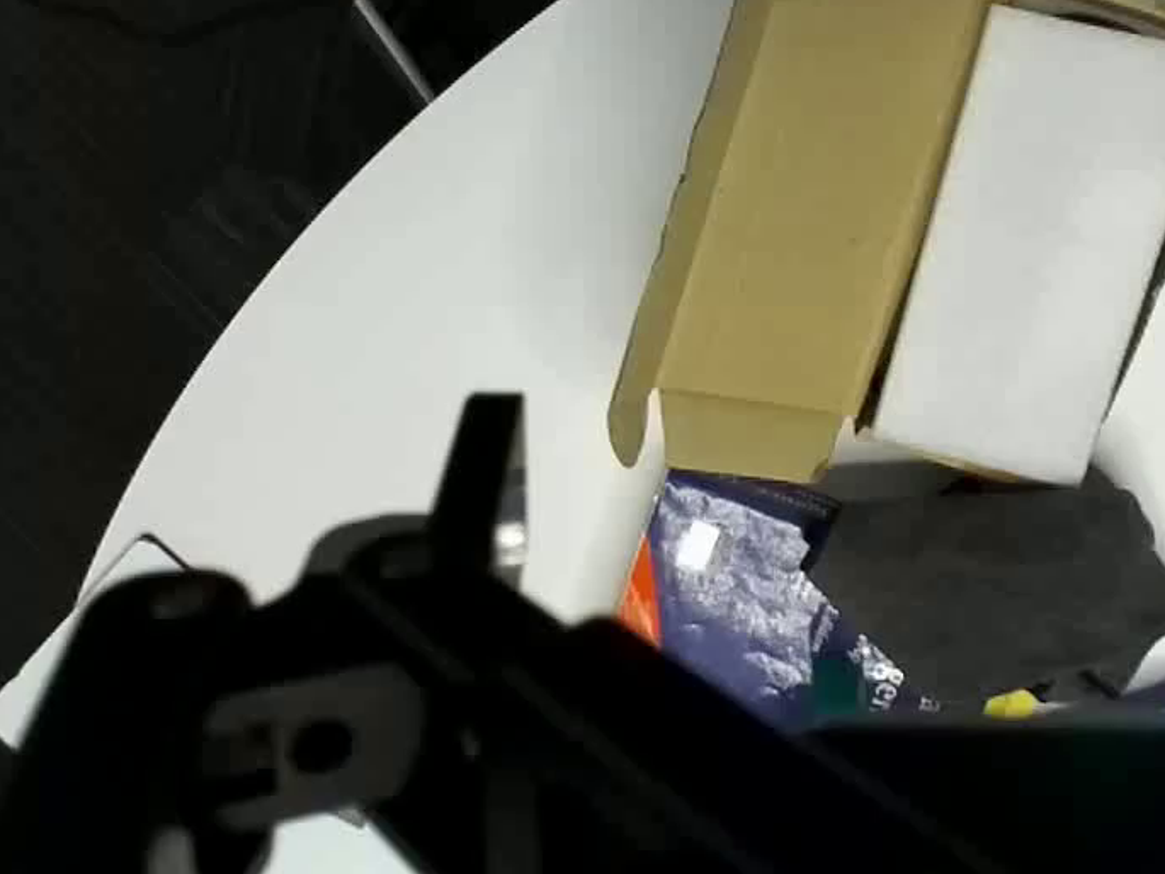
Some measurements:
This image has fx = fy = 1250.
<question>Give the depth of the white slab relative to the camera. Answer in centimetres.</question>
<answer>62.2</answer>
<question>Measure longest side of the white slab. Answer in centimetres.</question>
<answer>23.1</answer>
<question>Looking at the white slab, how wide is it? Answer in centimetres.</question>
<answer>11.2</answer>
